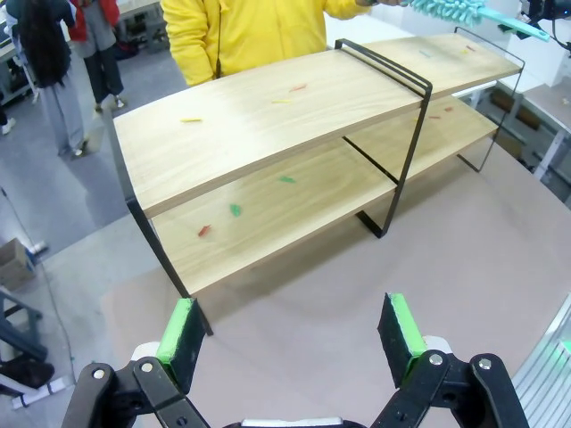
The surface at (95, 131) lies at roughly 243.2cm from the camera.
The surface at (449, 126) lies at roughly 67.0cm from the camera.
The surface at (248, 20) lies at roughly 76.7cm from the camera.
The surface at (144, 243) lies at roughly 169.6cm from the camera.
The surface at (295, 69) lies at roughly 45.9cm from the camera.
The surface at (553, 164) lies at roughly 191.2cm from the camera.
